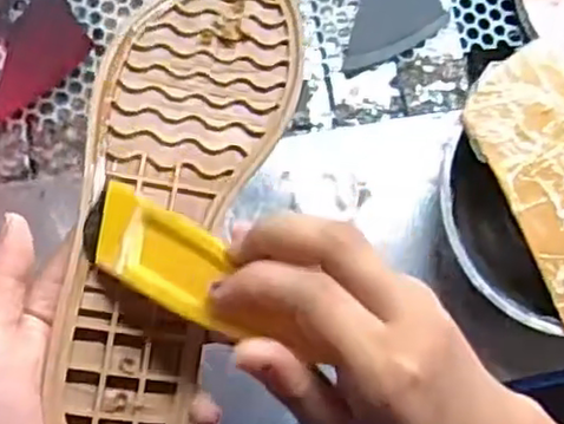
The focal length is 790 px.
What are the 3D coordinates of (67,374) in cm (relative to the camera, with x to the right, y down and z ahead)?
(-8.3, 6.3, 31.5)

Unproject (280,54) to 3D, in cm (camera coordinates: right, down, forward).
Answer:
(0.0, -7.7, 38.9)

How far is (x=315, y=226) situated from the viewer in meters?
0.277

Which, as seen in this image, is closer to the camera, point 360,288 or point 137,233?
point 360,288

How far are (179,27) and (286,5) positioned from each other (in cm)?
5.5

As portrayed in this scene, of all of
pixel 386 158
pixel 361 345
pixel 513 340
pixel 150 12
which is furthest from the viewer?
pixel 386 158

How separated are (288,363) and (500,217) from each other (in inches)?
15.90

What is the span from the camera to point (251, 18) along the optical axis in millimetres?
396

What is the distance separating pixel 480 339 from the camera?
63.7 centimetres

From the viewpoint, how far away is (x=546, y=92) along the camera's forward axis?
609mm

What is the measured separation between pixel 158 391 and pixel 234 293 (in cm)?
6.4

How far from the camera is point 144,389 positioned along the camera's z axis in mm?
320

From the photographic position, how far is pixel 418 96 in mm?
709

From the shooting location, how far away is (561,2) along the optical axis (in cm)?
72.2

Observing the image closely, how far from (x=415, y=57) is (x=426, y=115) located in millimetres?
56

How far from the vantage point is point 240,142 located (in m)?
0.367

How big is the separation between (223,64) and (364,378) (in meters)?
0.186

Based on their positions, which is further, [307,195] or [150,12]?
[307,195]

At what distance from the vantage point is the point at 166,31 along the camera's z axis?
39.0 cm

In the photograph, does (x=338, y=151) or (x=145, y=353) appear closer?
(x=145, y=353)

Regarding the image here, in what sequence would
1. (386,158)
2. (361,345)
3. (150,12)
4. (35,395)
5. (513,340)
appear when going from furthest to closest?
(386,158) → (513,340) → (150,12) → (35,395) → (361,345)

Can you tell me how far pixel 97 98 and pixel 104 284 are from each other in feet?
0.288

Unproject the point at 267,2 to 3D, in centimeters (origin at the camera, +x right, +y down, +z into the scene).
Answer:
(-0.7, -10.6, 40.1)
